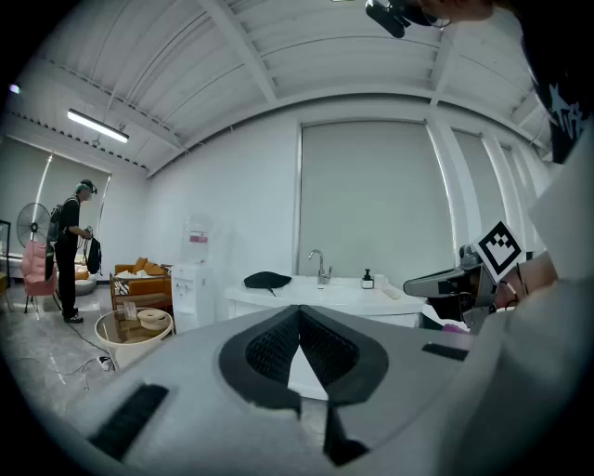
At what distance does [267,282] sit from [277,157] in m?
1.260

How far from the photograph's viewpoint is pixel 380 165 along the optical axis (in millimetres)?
1199

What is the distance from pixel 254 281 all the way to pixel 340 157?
1425 mm

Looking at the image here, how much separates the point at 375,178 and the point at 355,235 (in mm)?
613

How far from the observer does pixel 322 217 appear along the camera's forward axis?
1294 millimetres

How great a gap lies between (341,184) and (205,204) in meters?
1.670

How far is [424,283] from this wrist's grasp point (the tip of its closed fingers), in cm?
18.4

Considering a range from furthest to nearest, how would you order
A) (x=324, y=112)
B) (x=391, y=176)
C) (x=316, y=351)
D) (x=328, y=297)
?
1. (x=324, y=112)
2. (x=391, y=176)
3. (x=328, y=297)
4. (x=316, y=351)

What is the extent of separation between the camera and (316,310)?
0.096 m

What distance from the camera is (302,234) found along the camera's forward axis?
1.326 metres

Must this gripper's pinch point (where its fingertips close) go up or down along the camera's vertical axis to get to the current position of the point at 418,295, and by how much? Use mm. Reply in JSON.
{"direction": "down", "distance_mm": 35}

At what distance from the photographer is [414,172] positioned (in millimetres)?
1089

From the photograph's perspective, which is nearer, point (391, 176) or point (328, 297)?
point (328, 297)

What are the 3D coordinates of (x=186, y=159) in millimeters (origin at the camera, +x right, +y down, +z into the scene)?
(-2158, -1494, 2097)

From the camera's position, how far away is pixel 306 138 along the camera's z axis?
1495 mm

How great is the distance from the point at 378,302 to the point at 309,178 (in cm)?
125.2

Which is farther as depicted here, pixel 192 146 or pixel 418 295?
pixel 192 146

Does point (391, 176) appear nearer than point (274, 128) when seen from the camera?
Yes

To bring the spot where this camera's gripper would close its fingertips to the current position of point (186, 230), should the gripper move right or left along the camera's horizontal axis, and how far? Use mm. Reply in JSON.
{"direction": "left", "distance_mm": 1041}

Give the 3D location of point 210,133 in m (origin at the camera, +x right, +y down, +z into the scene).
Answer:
(-1.368, -1.619, 1.700)

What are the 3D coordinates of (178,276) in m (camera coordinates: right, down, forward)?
(-1.064, 0.362, 1.013)

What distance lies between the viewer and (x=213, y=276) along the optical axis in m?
1.287

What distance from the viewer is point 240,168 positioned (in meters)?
1.535

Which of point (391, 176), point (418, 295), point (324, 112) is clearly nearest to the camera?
point (418, 295)

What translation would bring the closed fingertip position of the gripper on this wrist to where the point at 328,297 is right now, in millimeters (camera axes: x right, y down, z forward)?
(162, 283, 620)

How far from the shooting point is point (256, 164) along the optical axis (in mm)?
1470

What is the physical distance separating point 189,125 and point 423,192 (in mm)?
3359
